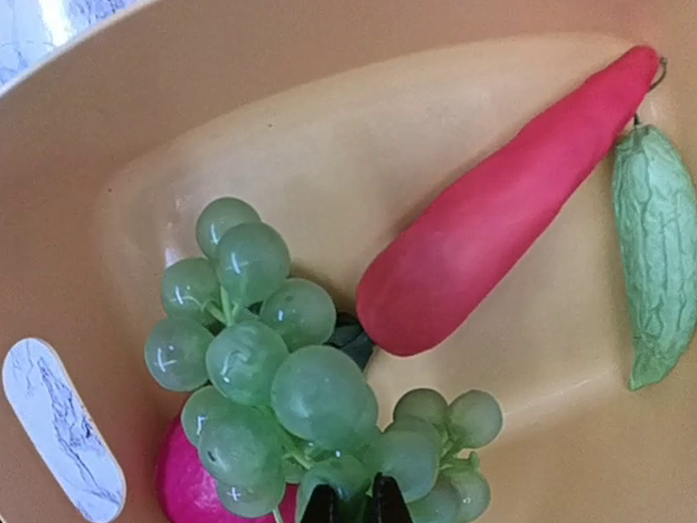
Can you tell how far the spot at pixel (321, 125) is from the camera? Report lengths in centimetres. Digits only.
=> 18.5
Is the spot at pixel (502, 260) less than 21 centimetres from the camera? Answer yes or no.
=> Yes
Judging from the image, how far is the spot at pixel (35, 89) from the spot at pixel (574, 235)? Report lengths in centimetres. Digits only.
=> 21.2
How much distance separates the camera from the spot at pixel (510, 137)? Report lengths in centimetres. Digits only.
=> 18.8
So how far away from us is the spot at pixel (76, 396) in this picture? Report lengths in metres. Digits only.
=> 0.155
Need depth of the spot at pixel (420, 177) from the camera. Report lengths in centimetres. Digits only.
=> 19.1
